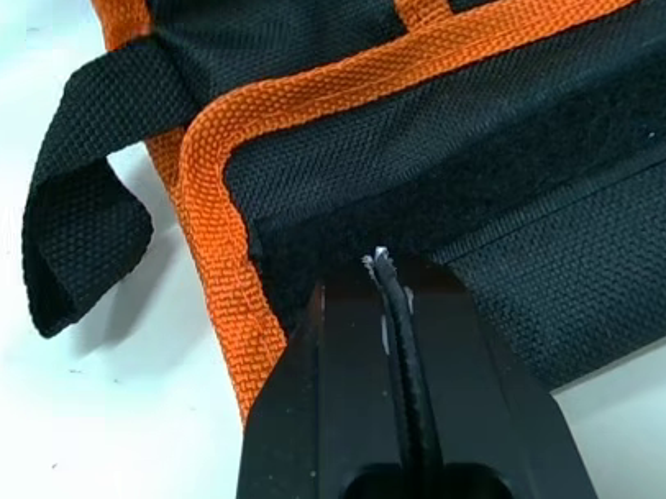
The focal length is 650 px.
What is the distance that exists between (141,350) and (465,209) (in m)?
0.065

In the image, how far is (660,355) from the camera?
0.342ft

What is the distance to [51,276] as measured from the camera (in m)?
0.109

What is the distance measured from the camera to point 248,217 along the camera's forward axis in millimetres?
103

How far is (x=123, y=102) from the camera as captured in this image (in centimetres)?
10.6

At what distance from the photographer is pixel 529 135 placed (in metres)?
0.104

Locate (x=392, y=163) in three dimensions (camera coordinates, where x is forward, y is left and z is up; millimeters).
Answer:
(104, -10, 14)

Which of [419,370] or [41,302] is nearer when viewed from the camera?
[419,370]

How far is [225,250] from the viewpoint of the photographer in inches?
4.01

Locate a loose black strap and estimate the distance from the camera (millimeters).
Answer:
(82, 224), 108 millimeters

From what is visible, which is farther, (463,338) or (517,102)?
(517,102)

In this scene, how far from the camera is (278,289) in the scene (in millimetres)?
102

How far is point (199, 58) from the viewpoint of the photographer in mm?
111

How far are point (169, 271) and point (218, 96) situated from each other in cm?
3.8

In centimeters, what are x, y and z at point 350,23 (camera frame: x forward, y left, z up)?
(11.2, -0.3, 4.0)

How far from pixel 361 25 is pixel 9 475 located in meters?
0.102
